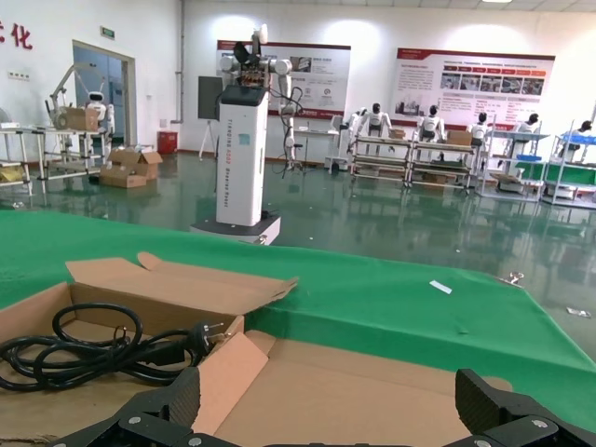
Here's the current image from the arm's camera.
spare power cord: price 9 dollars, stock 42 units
[request] From where the camera stands, is the white robot pedestal located at (243, 158) or pixel (480, 88) closer?
[reply] The white robot pedestal located at (243, 158)
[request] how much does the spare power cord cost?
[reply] the spare power cord costs 9 dollars.
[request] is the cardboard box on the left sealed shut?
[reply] no, its flaps are open.
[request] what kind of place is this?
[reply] a robotics lab or workshop
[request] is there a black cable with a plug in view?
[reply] yes, there's a black cable with a plug on the left.
